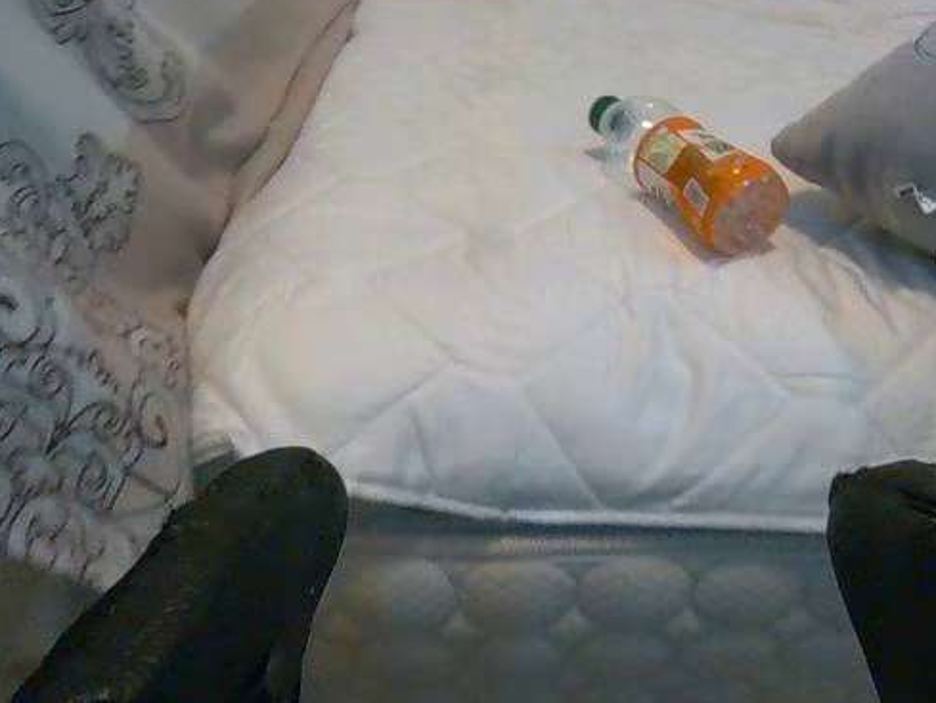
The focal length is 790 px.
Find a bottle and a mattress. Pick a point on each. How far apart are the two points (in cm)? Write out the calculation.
Bottle: pixel (726, 192), depth ≈ 45.0 cm
Mattress: pixel (441, 307), depth ≈ 45.8 cm
Gap in the image plane ≈ 17.8 cm
Depth gap = 45.8 − 45.0 = 0.8 cm
Straight-line distance = √(gap in the image plane² + depth gap²) = √(17.8² + 0.8²) = 17.8 cm
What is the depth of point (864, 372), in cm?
43.5
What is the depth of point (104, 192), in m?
0.416
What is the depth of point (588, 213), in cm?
52.6
